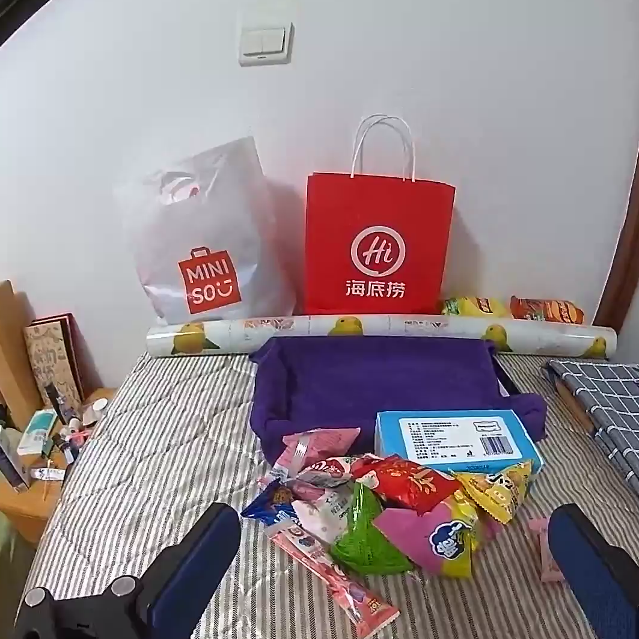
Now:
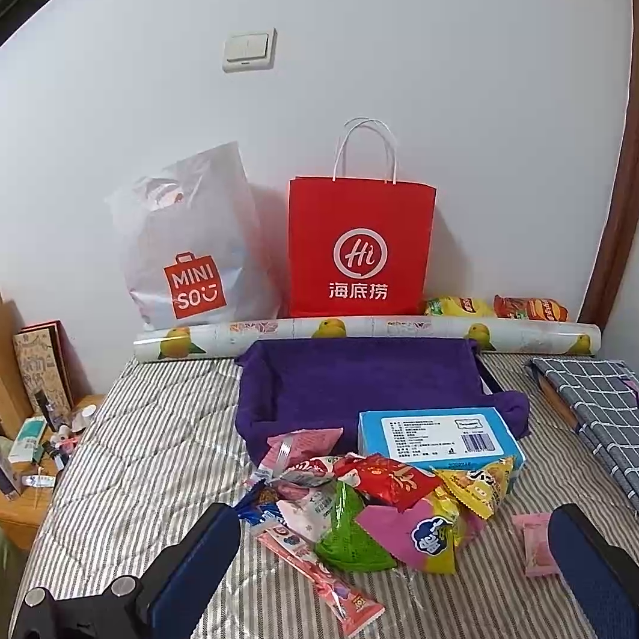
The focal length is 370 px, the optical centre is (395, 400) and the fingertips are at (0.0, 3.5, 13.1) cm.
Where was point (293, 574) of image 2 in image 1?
[307, 576]
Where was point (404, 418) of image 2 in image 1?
[422, 419]
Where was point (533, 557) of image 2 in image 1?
[549, 562]
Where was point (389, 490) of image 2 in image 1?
[408, 492]
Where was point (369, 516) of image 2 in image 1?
[388, 518]
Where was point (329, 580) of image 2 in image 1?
[344, 583]
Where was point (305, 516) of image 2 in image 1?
[320, 517]
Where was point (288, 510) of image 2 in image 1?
[304, 510]
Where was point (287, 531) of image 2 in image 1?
[302, 532]
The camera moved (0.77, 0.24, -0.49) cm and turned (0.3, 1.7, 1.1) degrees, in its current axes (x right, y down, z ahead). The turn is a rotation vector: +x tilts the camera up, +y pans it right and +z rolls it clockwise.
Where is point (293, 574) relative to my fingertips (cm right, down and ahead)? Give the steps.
Match in image 1: (307, 576)
Lens distortion: too large to triangulate
Depth by eye ≈ 28.1 cm
Right of the camera ≈ -8.6 cm
Down from the camera ≈ 14.8 cm
Offset = (right, down, depth) - fingertips = (-8.6, 14.8, 28.1) - (0.0, 3.5, 13.1) = (-8.6, 11.3, 15.0) cm
Between the fingers? no
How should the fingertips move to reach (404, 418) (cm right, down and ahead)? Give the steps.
Match in image 1: (422, 419)
Lens distortion: small
Without the rotation = (422, 419) rotated by (-0.3, -1.7, -1.1) degrees = (411, 420)
Disparity in x = 411 - 404 = 7 px, too small to triangulate
Depth by eye ≈ 37.7 cm
Right of the camera = (x - centre x) * depth / focal length = (404 - 395) * 37.7 / 370 = 0.9 cm
Down from the camera = (y - centre y) * depth / focal length = (418 - 400) * 37.7 / 370 = 1.8 cm
Offset = (right, down, depth) - fingertips = (0.9, 1.8, 37.7) - (0.0, 3.5, 13.1) = (0.9, -1.7, 24.6) cm
Between the fingers? no
